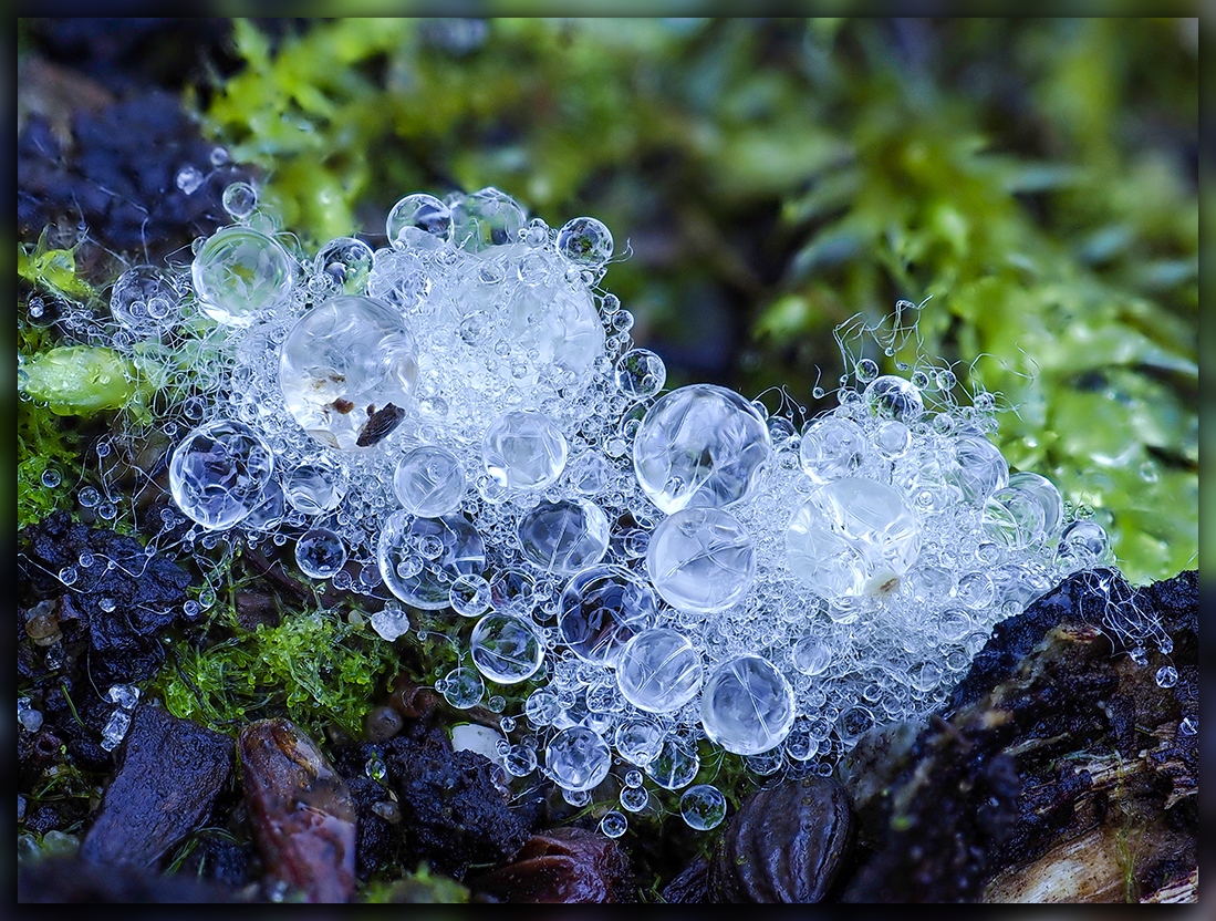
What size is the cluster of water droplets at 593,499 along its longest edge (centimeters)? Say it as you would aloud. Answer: four centimetres
